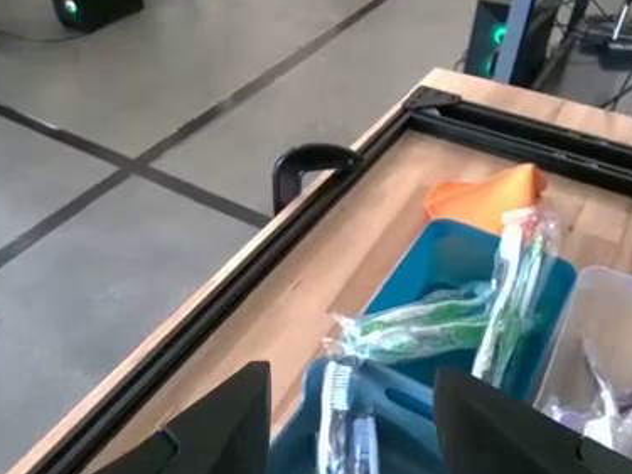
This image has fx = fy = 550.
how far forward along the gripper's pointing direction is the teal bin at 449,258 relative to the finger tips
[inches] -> 14.8 inches more.
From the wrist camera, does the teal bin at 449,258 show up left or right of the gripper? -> I'm going with right.
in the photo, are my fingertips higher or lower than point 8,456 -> The fingertips are higher in the photo.
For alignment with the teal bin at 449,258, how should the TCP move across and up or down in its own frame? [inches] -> It's 4.6 inches to the right and 2.9 inches down in the gripper's frame.
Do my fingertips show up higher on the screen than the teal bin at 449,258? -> No.
